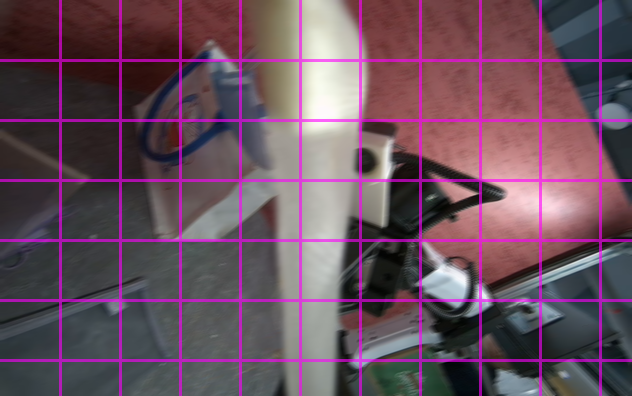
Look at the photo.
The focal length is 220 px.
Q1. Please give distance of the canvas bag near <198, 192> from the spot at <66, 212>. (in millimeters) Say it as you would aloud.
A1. one hundred seventy millimetres

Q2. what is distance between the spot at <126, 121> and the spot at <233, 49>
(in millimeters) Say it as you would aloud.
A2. three hundred forty-nine millimetres

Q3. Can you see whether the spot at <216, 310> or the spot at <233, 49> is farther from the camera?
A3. the spot at <233, 49>

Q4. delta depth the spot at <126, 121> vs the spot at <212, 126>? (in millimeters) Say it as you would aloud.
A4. one hundred twenty-three millimetres

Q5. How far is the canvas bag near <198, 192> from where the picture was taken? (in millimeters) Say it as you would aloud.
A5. three hundred ninety-four millimetres

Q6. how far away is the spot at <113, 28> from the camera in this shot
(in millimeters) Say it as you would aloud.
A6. four hundred eight millimetres

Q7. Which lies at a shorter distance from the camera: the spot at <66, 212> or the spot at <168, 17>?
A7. the spot at <66, 212>

